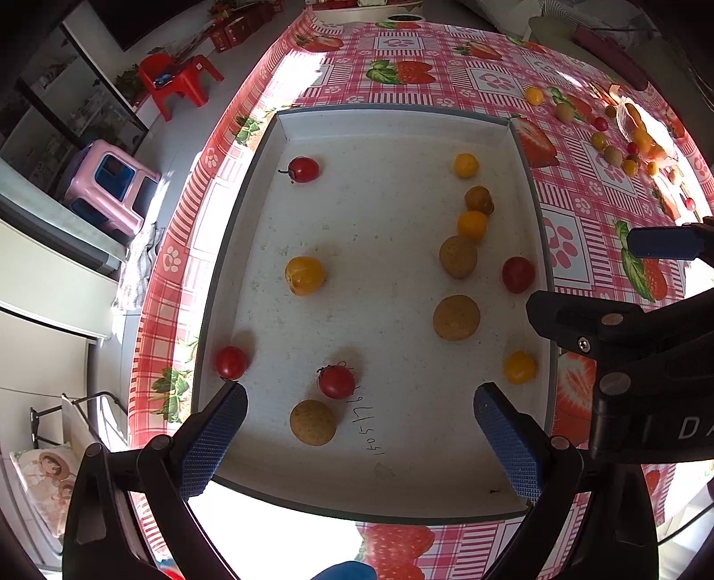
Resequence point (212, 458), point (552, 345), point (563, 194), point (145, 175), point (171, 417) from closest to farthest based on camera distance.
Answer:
point (212, 458) → point (552, 345) → point (171, 417) → point (563, 194) → point (145, 175)

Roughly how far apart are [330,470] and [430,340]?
0.337 ft

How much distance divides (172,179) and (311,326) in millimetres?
1374

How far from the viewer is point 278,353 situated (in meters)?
0.171

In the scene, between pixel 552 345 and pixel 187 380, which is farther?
pixel 187 380

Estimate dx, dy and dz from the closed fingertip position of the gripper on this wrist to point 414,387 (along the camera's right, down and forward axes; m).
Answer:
(0.033, 0.015, 0.027)

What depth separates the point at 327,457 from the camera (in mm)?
151

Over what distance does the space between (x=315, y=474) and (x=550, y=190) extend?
0.944 feet

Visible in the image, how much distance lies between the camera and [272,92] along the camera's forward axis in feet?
0.763

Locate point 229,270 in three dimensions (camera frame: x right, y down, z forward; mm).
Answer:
(-88, -23, 170)

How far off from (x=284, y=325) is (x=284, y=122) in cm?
18.1

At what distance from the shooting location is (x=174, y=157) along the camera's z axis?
107.2 cm

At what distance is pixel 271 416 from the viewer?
161 mm

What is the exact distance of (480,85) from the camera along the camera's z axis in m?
0.230

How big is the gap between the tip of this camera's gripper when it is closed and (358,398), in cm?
3.5

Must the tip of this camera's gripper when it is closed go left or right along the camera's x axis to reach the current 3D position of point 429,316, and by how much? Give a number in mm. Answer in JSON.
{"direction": "right", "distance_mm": 43}

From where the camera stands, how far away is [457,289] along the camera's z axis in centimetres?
17.0

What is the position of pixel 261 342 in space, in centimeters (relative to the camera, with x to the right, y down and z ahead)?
(-6.6, 2.5, 17.5)

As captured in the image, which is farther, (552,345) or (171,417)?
(171,417)

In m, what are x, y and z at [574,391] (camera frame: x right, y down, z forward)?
(0.152, 0.062, 0.145)

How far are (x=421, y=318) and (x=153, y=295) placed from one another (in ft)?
0.574

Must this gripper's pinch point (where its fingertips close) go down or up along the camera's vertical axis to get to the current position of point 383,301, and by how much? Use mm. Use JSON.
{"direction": "up", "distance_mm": 37}

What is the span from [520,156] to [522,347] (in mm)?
142

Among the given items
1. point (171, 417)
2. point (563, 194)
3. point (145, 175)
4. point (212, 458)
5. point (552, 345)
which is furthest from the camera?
point (145, 175)

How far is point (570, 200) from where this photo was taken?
0.595ft

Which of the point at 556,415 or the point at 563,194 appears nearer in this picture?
the point at 556,415

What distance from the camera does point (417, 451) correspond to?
147mm
